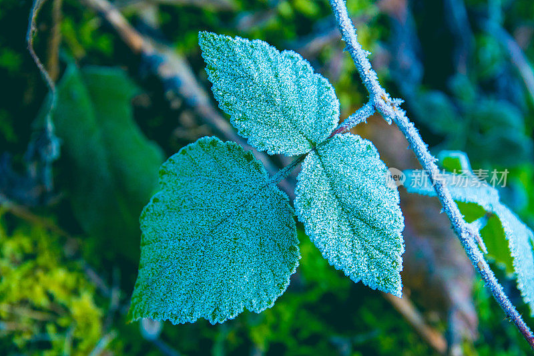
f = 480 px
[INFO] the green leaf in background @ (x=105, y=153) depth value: 18.2 cm
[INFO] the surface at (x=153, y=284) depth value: 10.1 cm
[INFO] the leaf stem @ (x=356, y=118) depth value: 10.5 cm
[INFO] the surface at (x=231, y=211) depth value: 10.5 cm
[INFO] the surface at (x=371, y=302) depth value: 20.7 cm
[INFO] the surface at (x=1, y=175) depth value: 18.0 cm
